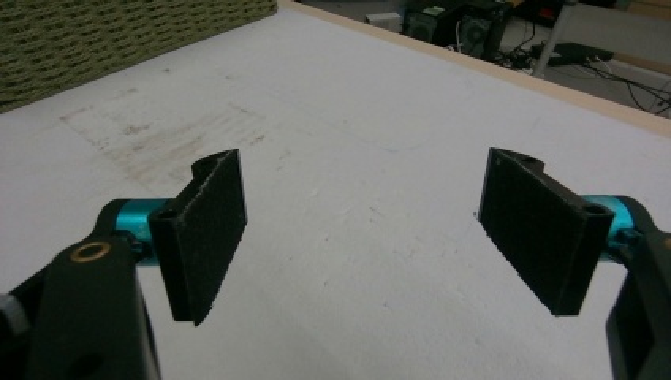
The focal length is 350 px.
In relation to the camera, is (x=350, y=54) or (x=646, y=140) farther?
(x=350, y=54)

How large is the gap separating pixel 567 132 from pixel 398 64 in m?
0.201

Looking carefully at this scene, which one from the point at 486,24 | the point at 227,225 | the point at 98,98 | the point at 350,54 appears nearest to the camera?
the point at 227,225

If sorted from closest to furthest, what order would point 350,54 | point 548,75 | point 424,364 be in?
point 424,364 < point 350,54 < point 548,75

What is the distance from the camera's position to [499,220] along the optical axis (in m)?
0.103

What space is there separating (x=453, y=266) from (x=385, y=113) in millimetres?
179

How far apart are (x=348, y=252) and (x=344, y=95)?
198 millimetres

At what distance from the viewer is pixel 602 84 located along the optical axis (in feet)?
5.905

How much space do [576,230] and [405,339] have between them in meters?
0.140

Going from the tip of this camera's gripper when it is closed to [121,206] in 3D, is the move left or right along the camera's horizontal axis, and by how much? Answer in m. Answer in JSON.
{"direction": "left", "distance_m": 0.063}

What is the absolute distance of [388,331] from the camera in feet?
0.633

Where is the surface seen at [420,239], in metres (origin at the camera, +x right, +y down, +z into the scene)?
(0.059, 0.035, 0.238)

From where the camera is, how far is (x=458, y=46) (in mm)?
1624

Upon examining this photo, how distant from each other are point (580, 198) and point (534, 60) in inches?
83.83

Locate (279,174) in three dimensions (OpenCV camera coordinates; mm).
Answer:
(-45, -12, 280)

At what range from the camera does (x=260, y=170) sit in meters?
0.284

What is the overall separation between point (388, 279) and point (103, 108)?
12.73 inches

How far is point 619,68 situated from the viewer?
190.8 centimetres

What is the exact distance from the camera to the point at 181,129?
32.0 centimetres

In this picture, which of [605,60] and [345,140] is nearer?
[345,140]

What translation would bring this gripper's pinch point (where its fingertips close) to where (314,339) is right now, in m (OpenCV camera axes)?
(-0.020, 0.076, 0.077)

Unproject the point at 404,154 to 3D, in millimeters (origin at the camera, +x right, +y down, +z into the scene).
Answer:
(61, -31, 302)

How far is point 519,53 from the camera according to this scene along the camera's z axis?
1.845m

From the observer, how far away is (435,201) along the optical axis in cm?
26.3

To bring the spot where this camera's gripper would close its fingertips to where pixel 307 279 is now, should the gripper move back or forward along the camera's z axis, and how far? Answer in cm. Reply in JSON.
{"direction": "forward", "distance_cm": 10.2}

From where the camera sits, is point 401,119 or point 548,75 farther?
point 548,75

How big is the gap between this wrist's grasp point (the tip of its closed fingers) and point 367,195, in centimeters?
15.5
